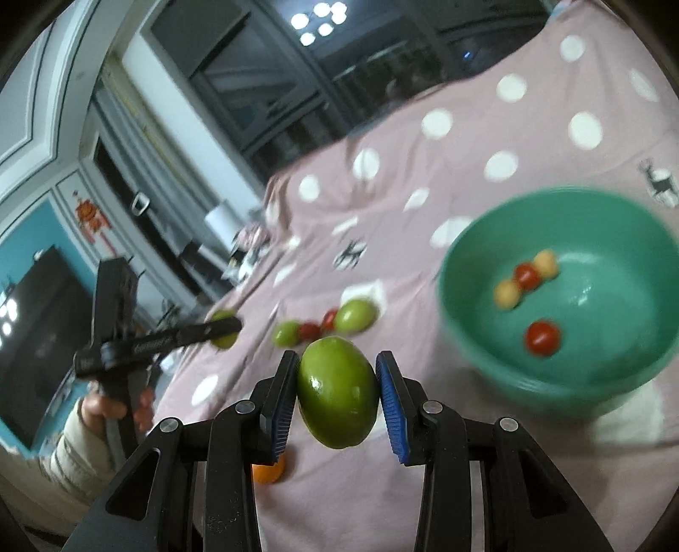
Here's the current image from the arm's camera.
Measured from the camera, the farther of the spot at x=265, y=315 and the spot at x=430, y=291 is the spot at x=265, y=315.
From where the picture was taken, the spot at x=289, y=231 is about 77.3cm away.
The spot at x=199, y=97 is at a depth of 112.9cm.
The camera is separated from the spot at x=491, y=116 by 37.8cm.
